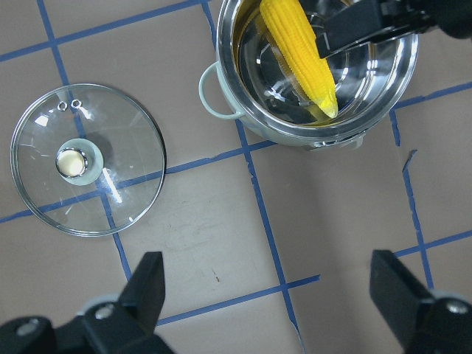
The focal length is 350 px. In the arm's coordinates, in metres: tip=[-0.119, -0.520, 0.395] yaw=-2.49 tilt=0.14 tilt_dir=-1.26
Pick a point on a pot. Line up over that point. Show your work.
Pot: at (371, 73)
Spot straight below the gripper: (244, 181)
Offset right in the image ≈ 0.172 m
Offset up in the image ≈ 0.149 m
Image right, in the arm's axes = (cos(yaw), sin(yaw)) = (cos(-2.49), sin(-2.49)) = (-0.795, -0.606)
Image up, in the arm's axes = (-sin(yaw), cos(yaw)) = (0.606, -0.795)
Move = offset right × image right + offset up × image up = 0.172 × (-0.795, -0.606) + 0.149 × (0.606, -0.795) = (-0.046, -0.223) m
Target = tip + move = (-0.119, -0.520) + (-0.046, -0.223) = (-0.165, -0.743) m
Length of the move = √((-0.046)² + (-0.223)²) = 0.228 m
Lined up already (within 0.02 m)? 0.228 ≥ 0.02, so no
